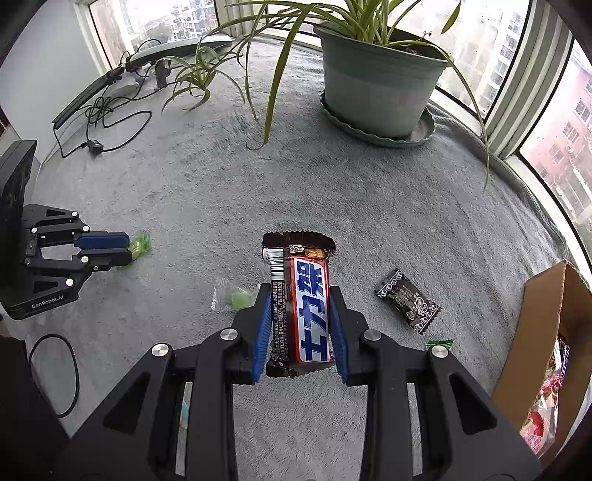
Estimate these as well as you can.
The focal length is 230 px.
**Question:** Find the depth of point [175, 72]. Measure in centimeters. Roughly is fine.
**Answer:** 38 cm.

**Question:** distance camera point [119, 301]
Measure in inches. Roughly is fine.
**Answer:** 6 in.

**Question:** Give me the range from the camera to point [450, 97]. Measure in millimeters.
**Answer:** 260 mm.

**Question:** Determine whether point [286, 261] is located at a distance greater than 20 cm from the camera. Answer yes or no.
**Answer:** No.

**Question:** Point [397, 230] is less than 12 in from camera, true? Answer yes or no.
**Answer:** Yes.

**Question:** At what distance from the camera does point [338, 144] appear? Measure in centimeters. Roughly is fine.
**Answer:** 23 cm.

